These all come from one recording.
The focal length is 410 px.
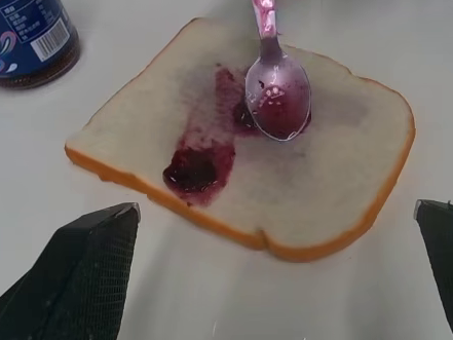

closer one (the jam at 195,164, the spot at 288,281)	spot at 288,281
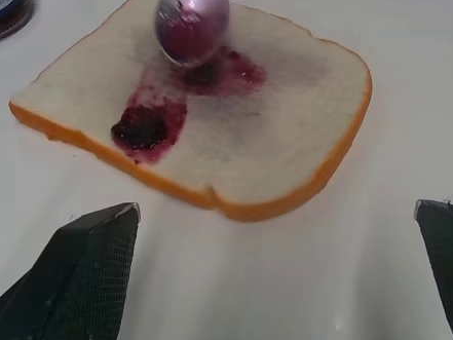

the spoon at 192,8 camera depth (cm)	15.4
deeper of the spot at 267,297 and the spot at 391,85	spot at 391,85
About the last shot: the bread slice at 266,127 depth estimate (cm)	17.1
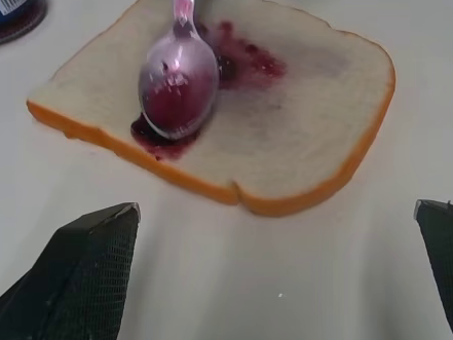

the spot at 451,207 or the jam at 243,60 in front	spot at 451,207
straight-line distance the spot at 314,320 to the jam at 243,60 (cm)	11.5
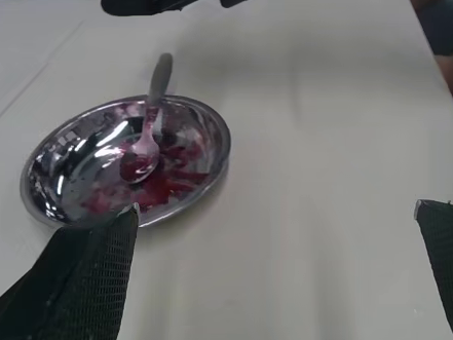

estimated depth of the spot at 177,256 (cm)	24.2
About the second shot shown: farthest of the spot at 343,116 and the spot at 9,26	spot at 9,26
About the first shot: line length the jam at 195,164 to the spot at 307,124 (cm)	5.4
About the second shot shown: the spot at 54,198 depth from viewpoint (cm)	16.6
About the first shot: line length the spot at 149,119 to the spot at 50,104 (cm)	6.4
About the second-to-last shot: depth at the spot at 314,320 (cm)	12.8
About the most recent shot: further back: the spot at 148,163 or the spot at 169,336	spot at 148,163
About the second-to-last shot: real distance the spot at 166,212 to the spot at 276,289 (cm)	5.0
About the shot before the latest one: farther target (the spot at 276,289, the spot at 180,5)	spot at 180,5
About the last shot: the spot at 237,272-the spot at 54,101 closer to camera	spot at 237,272
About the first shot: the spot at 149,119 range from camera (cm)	20.2
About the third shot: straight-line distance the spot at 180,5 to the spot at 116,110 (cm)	5.1
